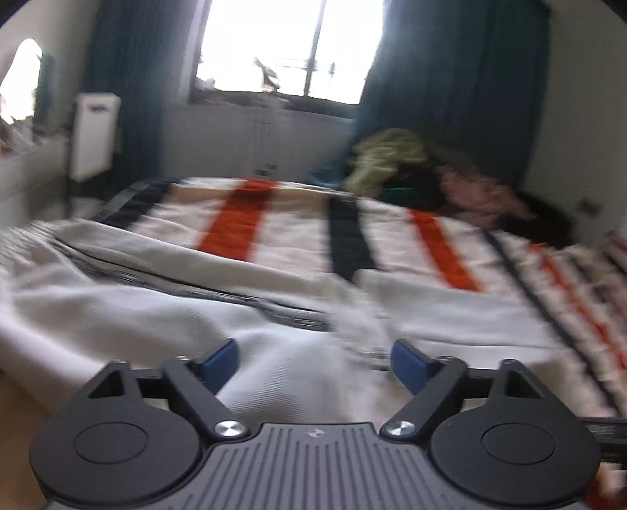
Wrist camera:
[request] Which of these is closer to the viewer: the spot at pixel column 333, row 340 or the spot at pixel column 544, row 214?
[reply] The spot at pixel column 333, row 340
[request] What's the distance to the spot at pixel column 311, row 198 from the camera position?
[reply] 0.63 m
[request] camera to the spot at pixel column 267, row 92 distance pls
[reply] 1.26 m
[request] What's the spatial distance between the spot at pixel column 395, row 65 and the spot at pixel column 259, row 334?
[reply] 1.73 m
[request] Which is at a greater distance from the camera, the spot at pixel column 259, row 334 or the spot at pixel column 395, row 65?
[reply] The spot at pixel column 395, row 65
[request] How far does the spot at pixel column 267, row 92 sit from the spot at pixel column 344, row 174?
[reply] 0.61 m
